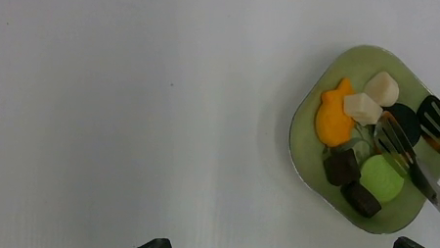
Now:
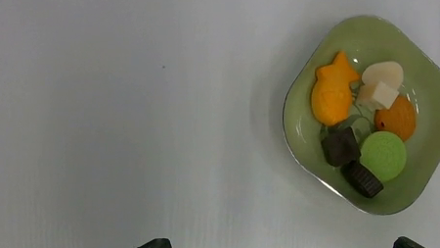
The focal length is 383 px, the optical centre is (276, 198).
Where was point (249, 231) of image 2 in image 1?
[251, 245]
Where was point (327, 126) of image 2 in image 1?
[329, 147]
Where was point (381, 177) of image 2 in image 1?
[380, 198]
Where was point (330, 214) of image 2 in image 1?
[328, 231]
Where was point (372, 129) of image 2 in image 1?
[371, 152]
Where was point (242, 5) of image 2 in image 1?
[254, 29]
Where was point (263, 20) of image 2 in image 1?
[273, 44]
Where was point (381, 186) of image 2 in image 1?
[379, 207]
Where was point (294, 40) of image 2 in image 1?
[302, 65]
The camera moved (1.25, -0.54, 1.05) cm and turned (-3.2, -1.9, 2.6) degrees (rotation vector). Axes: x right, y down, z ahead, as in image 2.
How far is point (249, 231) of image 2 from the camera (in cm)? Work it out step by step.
Match in image 1: (251, 245)
Lens distortion: small
Corrected for the turn = (251, 245) rotated by (3.2, 1.9, -2.6) degrees = (265, 224)
Shift in x = 265 − 249 = 16 px
Pixels from centre = 265 − 276 = -11 px
Depth = (focal length × move right − pixels from centre × move ahead) / shift = (383 × 1.25 − (-11) × 1.05) / 16 = (478.75 − (-11.55)) / 16 = 490.3 / 16 = 30.6 cm
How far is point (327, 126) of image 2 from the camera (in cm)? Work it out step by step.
Match in image 1: (329, 147)
Lens distortion: small
Corrected for the turn = (329, 147) rotated by (3.2, 1.9, -2.6) degrees = (340, 122)
Shift in x = 340 − 327 = 13 px
Pixels from centre = 340 − 276 = 64 px
Depth = (focal length × move right − pixels from centre × move ahead) / shift = (383 × 1.25 − 64 × 1.05) / 13 = (478.75 − 67.2) / 13 = 411.55 / 13 = 31.7 cm
